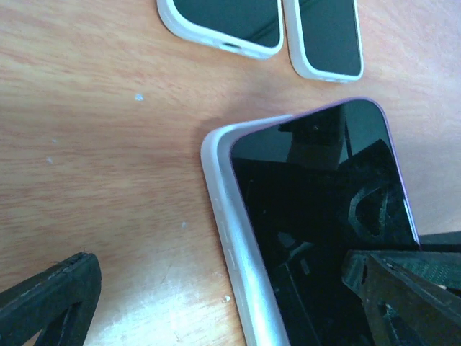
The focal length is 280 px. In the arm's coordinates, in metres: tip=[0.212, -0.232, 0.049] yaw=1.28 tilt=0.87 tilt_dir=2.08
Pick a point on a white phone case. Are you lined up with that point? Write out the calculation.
White phone case: pixel (183, 28)
Where the gripper would land if it went straight down: (171, 254)
Error right in the image ≈ -0.005 m (as if seen from straight overhead; perspective puts the point's pixel right of the landing spot)
Error up in the image ≈ 0.103 m
Image right, in the arm's axes = (cos(yaw), sin(yaw)) = (cos(1.28), sin(1.28)) = (0.287, 0.958)
Image up, in the arm's axes = (-sin(yaw), cos(yaw)) = (-0.958, 0.287)
Move = error right · image right + error up · image up = -0.005 · (0.287, 0.958) + 0.103 · (-0.958, 0.287) = (-0.100, 0.025) m
Target = tip + move = (0.212, -0.232) + (-0.100, 0.025) = (0.112, -0.207) m
Distance to move = √((-0.100)² + 0.025²) = 0.103 m
Lined up (within 0.02 m)? 0.103 ≥ 0.02, so no
